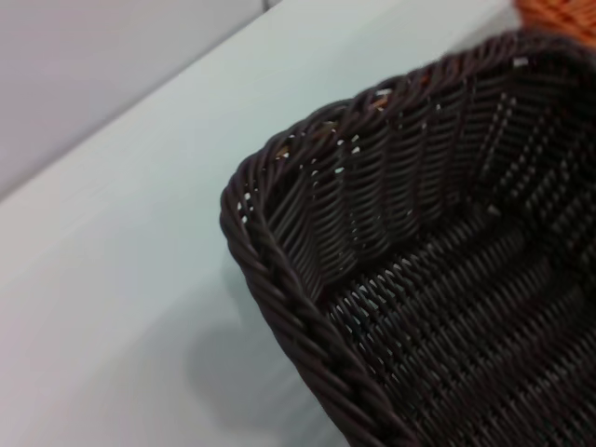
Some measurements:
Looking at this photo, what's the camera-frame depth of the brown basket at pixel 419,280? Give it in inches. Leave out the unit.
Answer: 14.2
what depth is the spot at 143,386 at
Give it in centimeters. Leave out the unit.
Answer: 35.1
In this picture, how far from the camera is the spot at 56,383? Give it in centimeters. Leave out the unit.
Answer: 35.8
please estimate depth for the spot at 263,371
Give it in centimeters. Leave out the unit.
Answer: 34.5
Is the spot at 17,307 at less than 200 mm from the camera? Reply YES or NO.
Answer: NO
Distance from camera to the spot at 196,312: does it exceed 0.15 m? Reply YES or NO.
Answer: YES
